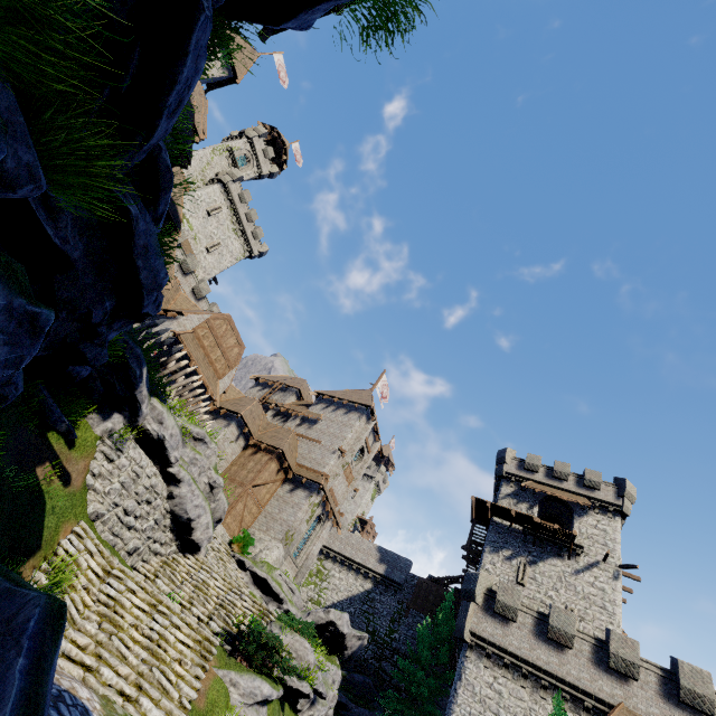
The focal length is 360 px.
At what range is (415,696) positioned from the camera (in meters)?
26.8

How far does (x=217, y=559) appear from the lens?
19.7 metres

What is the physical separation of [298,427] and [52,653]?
30735mm

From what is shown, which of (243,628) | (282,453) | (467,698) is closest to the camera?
(243,628)

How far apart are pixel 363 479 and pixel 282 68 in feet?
220

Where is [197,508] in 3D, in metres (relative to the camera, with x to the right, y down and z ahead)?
(-6.89, 6.46, 15.38)

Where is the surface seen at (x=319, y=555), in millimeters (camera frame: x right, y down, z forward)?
(-4417, 22597, 40969)

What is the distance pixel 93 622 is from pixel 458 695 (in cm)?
2080

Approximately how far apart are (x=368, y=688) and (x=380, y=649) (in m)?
3.40

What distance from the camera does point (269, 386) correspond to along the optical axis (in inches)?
1599

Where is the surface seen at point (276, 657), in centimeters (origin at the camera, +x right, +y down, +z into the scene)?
(-270, 995, 1191)

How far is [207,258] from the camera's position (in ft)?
152

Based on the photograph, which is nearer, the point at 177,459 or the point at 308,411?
the point at 177,459

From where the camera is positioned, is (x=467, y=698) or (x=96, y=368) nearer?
(x=96, y=368)

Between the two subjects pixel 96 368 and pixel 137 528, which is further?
pixel 137 528

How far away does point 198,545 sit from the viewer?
640 inches

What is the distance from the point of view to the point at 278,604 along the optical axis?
76.1 ft

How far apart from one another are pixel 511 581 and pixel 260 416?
81.3 feet

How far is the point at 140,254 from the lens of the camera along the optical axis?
6.20 metres

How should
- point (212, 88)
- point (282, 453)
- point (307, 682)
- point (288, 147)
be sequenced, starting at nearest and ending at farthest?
point (307, 682) < point (282, 453) < point (212, 88) < point (288, 147)

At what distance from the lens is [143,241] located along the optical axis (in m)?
6.11

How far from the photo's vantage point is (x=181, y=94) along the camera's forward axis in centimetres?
453

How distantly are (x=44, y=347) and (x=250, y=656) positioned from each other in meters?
12.1
